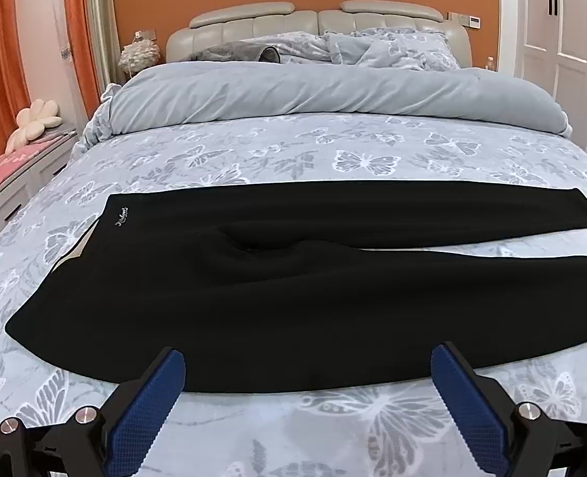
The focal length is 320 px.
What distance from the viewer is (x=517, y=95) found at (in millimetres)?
774

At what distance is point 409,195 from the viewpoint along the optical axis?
1.439 feet

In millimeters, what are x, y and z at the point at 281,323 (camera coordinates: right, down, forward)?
(-11, 77, 280)

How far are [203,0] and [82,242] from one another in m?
1.998

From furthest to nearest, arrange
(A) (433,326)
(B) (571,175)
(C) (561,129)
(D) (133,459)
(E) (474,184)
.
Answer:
(C) (561,129) > (B) (571,175) > (E) (474,184) > (A) (433,326) > (D) (133,459)

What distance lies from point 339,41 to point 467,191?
109.3 centimetres

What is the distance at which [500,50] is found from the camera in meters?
1.675

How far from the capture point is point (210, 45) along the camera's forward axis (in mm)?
1552

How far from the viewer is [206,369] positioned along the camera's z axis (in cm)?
25.3

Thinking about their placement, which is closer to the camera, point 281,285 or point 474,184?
point 281,285

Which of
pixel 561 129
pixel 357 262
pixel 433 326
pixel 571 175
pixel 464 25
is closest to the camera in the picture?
pixel 433 326

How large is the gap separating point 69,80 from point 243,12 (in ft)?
3.907

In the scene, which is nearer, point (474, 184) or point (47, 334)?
point (47, 334)

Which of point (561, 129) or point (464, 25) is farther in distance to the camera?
point (464, 25)

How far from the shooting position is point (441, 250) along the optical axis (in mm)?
358

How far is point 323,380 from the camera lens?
240 millimetres

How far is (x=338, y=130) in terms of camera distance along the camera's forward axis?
0.771 meters

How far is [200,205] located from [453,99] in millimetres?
819

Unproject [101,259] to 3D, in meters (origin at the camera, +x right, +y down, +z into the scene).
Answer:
(-0.266, 0.025, 0.381)

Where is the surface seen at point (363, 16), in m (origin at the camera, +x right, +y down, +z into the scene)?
(0.392, -1.308, 1.494)

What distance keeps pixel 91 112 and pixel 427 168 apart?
2.000m

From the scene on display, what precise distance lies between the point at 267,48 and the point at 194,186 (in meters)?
0.964

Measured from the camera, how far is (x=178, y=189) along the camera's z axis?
52.6 cm
